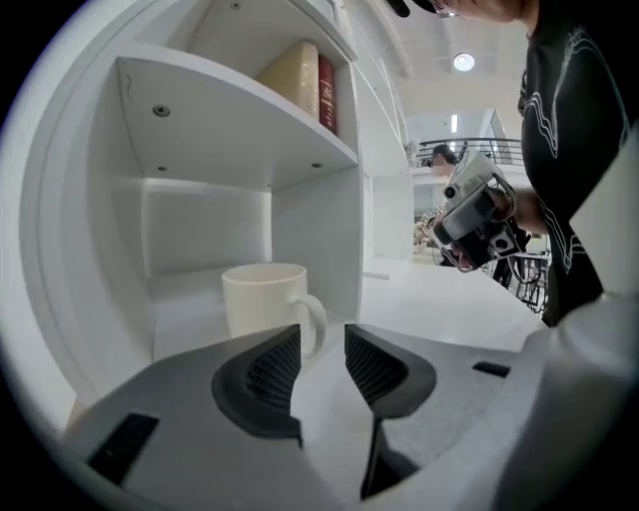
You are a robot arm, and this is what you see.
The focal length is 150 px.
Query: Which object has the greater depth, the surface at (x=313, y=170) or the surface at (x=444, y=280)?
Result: surface at (x=444, y=280)
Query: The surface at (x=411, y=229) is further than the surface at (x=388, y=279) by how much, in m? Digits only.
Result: 0.307
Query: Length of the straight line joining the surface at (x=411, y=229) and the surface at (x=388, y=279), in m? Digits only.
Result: 0.476
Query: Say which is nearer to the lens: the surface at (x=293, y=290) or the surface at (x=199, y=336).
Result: surface at (x=293, y=290)
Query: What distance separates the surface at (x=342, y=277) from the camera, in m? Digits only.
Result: 0.228
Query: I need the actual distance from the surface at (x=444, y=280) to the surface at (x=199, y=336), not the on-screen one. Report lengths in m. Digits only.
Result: 0.639
